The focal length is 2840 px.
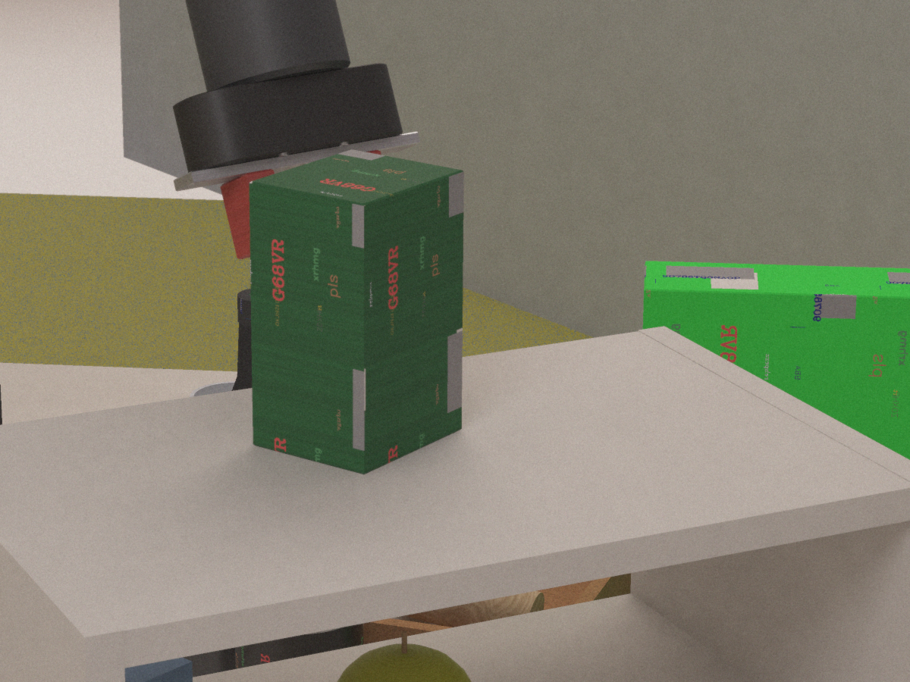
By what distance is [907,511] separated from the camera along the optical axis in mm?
1252

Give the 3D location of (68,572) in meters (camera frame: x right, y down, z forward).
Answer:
(-0.156, 0.094, 1.148)

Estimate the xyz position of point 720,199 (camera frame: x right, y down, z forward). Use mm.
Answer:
(480, -256, 5141)

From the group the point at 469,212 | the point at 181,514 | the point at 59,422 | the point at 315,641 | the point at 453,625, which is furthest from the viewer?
the point at 469,212

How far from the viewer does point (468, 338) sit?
18.032 ft

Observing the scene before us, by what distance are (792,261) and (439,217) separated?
12.461ft

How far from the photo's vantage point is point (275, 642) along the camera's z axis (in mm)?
1596

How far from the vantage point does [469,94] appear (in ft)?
18.65

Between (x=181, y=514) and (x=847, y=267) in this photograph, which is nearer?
(x=181, y=514)

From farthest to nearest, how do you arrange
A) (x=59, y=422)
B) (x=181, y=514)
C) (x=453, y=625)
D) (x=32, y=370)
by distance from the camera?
(x=32, y=370), (x=453, y=625), (x=59, y=422), (x=181, y=514)

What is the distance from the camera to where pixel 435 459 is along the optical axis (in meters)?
1.28

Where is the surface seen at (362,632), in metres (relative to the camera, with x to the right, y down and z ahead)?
(-0.053, 0.167, 1.626)

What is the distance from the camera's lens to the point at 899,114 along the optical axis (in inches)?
186.78

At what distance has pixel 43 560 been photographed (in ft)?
3.81

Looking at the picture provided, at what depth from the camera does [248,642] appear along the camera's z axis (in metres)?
1.12

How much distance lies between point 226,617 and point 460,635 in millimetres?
355

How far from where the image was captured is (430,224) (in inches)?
49.74

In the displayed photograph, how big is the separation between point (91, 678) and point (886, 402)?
24.24 inches

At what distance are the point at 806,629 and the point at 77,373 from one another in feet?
3.66

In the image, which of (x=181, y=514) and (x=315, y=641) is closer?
(x=181, y=514)

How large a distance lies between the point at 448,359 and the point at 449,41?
4.45 m

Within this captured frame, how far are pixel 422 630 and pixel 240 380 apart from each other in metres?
0.22
